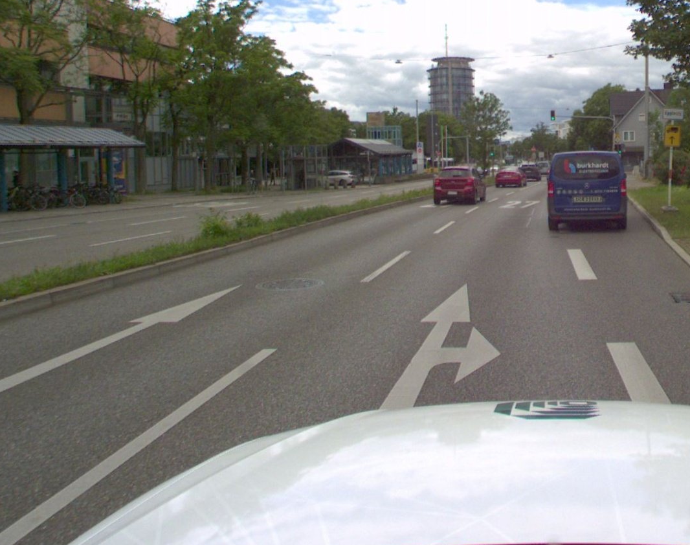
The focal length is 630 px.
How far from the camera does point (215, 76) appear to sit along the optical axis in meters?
40.8

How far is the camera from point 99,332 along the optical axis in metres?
6.93

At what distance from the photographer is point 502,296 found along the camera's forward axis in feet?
24.1

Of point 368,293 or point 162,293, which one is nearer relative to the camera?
point 368,293

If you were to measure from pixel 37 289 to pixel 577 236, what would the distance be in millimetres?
9153

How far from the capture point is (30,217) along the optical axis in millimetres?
28158

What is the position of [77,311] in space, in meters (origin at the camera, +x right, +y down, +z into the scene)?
(-2.63, 0.32, 7.95)

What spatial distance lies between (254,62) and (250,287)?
3610cm

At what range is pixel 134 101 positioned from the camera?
4657 centimetres

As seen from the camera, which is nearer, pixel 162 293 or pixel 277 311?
pixel 277 311

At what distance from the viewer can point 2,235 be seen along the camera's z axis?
2114 cm

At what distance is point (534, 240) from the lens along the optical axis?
12.4 meters

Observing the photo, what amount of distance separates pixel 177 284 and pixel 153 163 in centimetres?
5004

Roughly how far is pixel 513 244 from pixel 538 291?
4.59 m

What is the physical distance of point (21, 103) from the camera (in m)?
37.1

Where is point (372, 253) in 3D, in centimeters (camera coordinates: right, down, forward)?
(54, -33, 1151)

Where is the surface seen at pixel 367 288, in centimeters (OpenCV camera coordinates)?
(35, 19, 829)

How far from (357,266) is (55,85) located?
118ft

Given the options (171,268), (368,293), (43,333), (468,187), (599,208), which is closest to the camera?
(43,333)

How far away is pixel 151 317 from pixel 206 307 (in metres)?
0.56

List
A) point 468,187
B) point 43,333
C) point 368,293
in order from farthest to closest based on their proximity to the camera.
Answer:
point 468,187
point 368,293
point 43,333

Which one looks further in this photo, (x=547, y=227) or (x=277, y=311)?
(x=547, y=227)

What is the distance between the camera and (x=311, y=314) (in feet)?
23.1
